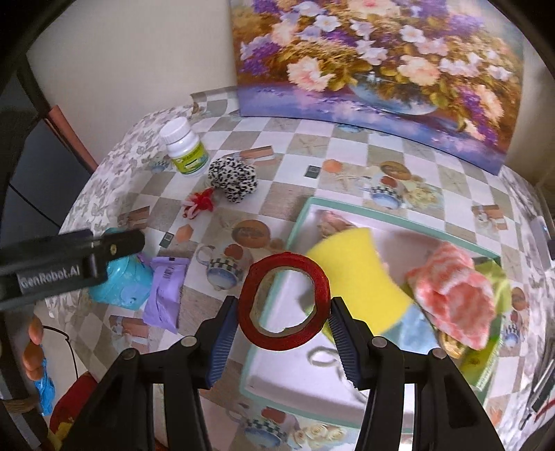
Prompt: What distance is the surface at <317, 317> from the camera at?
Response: 11.0 centimeters

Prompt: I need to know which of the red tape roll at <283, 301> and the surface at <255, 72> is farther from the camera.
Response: The surface at <255, 72>

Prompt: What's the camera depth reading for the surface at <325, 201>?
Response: 24.8 centimeters

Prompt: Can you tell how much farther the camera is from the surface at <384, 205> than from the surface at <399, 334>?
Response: 9.4 centimeters

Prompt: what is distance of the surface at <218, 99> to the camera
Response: 43.4 centimeters

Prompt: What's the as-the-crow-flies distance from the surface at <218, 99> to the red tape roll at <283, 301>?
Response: 50.4 centimeters

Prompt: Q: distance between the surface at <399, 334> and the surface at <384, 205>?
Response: 17.3 centimeters

